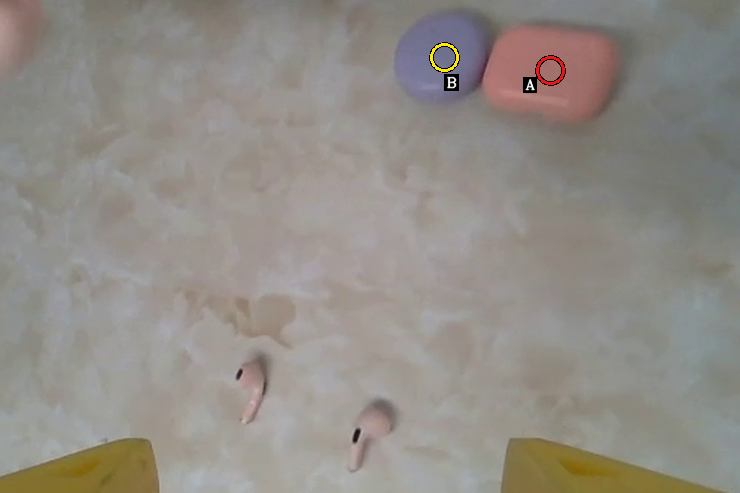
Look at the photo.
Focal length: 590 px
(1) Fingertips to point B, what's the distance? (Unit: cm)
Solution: 25.5 cm from the fingertips.
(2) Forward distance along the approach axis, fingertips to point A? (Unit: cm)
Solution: 21.8 cm or so.
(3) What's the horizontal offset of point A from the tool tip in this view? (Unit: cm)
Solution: About 10.7 cm right.
